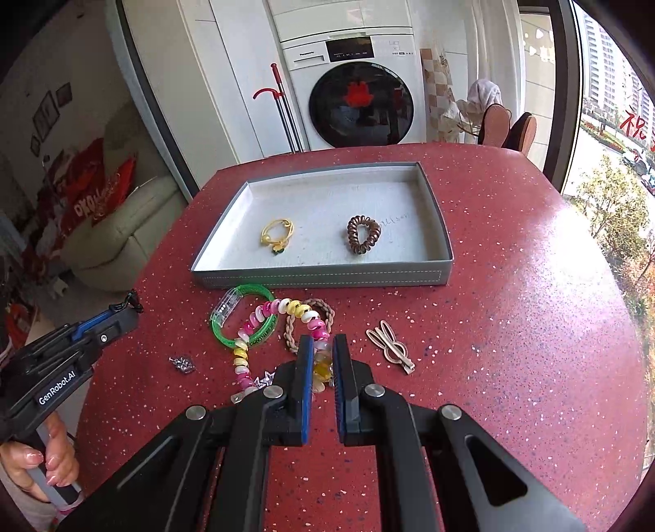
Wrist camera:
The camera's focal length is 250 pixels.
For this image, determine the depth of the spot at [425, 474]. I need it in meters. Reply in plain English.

The distance from the camera to the spot at [425, 474] is 0.039 m.

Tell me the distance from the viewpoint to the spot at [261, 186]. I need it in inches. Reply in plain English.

The range from the camera to the spot at [261, 186] is 15.9 in.

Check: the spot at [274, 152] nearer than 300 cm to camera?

Yes.

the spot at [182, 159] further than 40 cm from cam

Yes.

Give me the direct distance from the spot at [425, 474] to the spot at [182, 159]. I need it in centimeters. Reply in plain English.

The distance of the spot at [425, 474] from the spot at [182, 159] is about 126.9 cm.

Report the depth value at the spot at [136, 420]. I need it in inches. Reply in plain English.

Measured from the camera, the spot at [136, 420] is 7.8 in away.

